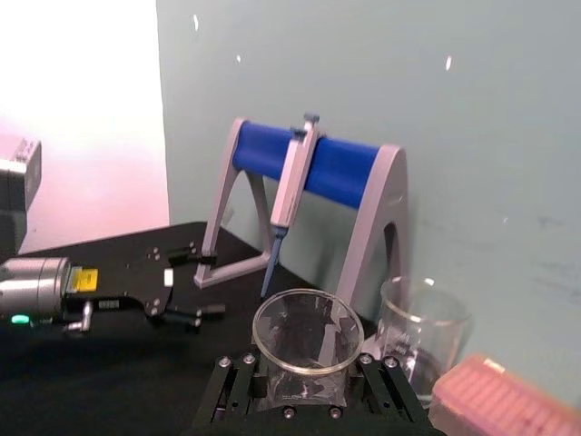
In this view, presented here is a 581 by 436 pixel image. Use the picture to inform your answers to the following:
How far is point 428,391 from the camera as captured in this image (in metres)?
0.378

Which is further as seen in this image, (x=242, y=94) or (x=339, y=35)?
(x=242, y=94)

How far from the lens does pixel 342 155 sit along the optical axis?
0.404 m

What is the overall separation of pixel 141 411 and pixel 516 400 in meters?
0.373

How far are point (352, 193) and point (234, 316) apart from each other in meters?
0.265

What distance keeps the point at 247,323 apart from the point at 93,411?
21.2 centimetres

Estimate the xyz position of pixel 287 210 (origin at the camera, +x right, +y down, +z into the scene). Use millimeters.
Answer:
(-1, -10, 431)

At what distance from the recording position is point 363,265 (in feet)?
1.227

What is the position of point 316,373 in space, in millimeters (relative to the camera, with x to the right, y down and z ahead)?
(11, 62, 142)

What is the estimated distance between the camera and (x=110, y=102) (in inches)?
37.16

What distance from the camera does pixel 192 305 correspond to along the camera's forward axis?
1.790ft

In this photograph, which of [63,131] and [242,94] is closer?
[242,94]

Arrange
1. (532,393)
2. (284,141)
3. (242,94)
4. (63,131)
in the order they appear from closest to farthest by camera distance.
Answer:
1. (532,393)
2. (284,141)
3. (242,94)
4. (63,131)

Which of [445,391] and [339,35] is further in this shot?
[339,35]

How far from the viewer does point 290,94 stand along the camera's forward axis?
0.593 metres

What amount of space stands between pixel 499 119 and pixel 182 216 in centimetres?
88.0

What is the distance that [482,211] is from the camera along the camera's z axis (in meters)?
0.387

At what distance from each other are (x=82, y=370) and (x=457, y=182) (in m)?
0.481

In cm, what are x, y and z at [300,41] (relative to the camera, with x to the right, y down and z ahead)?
(2.0, -27.5, 55.3)

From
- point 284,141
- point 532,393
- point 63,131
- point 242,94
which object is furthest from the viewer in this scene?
point 63,131

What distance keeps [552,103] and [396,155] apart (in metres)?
0.143

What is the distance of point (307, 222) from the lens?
620 millimetres

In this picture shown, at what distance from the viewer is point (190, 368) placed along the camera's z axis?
0.423 m
